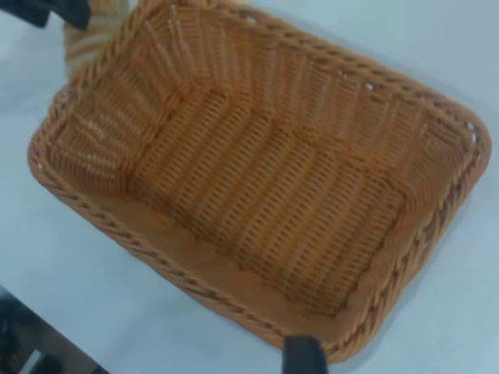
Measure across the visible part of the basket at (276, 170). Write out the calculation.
Actual size ≈ 28.2 cm
Edge pixels: (85, 67), (426, 258)
Size in pixels = sqrt((426 - 85)^2 + (258 - 67)^2) = 391 px
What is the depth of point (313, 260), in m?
0.446
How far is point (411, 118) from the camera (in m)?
0.405
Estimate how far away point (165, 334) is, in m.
0.468
